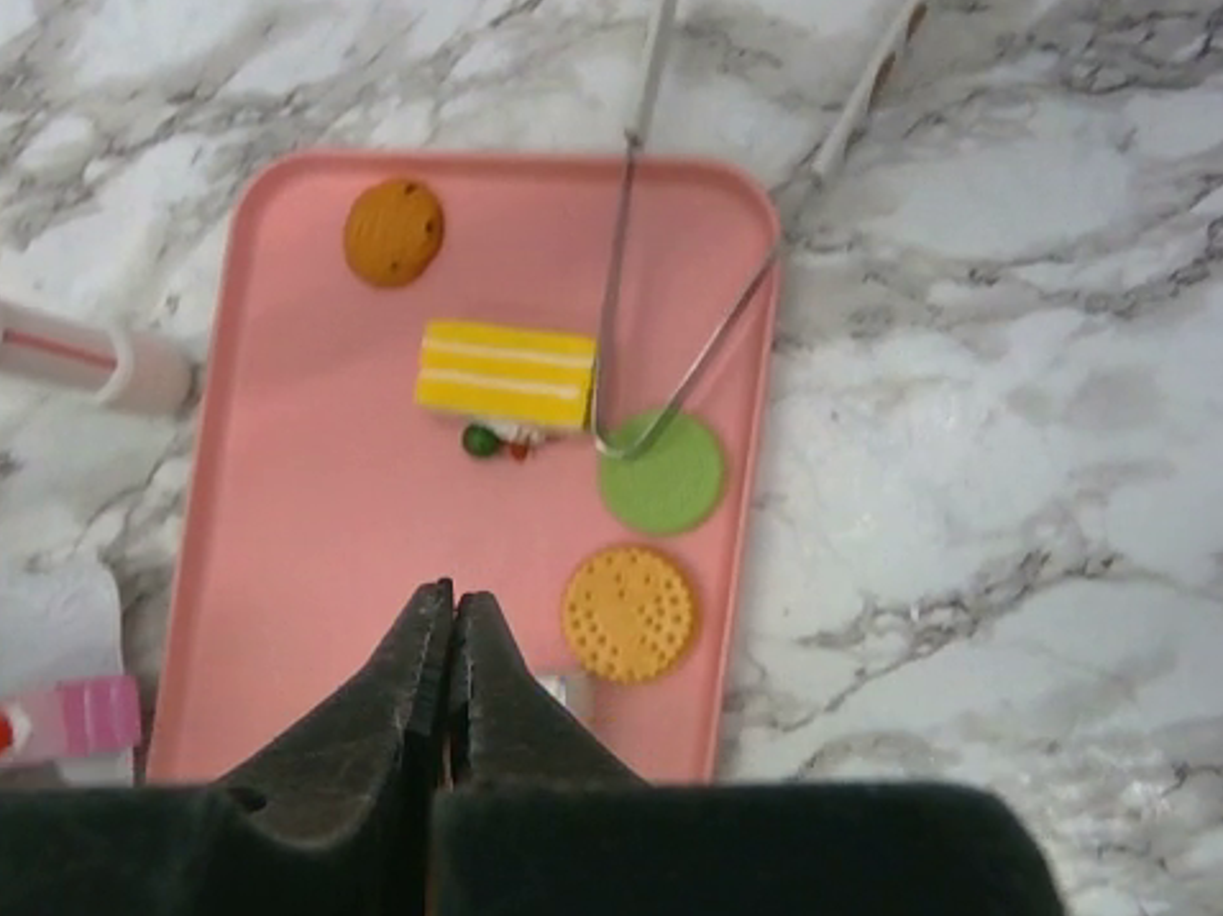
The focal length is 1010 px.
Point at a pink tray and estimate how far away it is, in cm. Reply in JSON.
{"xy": [336, 497], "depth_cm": 39.8}
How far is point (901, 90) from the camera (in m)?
0.347
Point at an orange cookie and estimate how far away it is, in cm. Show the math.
Position in the image: (628, 600)
Edges: (630, 546), (630, 681)
Apparent size = 681 − 546 = 135 px
True size ≈ 4.7 cm
Distance from the camera = focal length × true size ÷ apparent size = 1010 × 4.7 ÷ 135 = 35.2 cm
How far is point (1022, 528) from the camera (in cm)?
32.5
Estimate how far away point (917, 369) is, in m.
0.338
